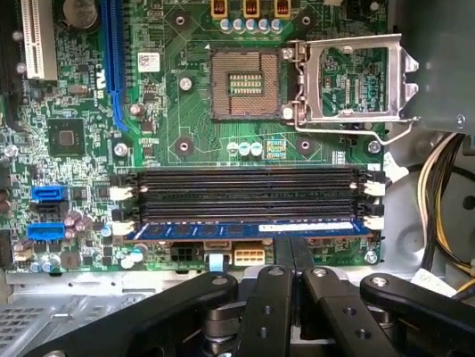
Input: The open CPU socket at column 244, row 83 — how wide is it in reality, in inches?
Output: 1.6 inches
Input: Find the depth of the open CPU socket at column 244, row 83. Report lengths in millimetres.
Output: 214 millimetres
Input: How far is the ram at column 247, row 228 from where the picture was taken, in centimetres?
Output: 20.2 centimetres
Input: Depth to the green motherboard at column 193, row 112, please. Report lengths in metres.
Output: 0.216 metres
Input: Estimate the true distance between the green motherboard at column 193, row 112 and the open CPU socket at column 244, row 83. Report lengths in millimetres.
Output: 36 millimetres
